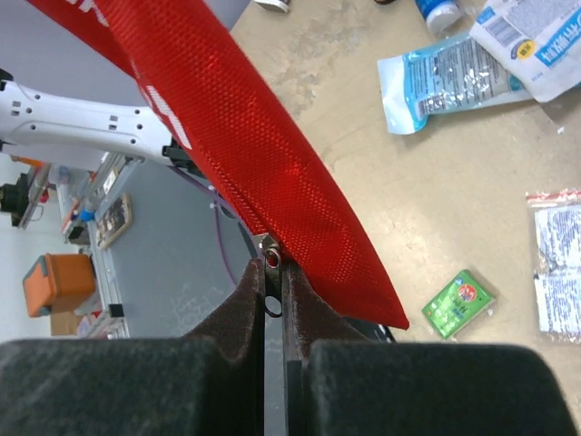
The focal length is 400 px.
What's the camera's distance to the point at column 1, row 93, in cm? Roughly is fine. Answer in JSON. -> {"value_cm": 42}
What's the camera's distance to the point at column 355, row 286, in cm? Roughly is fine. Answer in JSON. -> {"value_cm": 12}
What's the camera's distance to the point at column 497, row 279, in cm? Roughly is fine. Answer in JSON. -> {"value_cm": 35}
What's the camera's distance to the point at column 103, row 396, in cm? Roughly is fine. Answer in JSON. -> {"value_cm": 3}
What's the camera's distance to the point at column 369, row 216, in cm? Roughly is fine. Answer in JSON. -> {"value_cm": 45}
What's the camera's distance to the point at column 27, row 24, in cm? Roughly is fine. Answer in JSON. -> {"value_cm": 57}
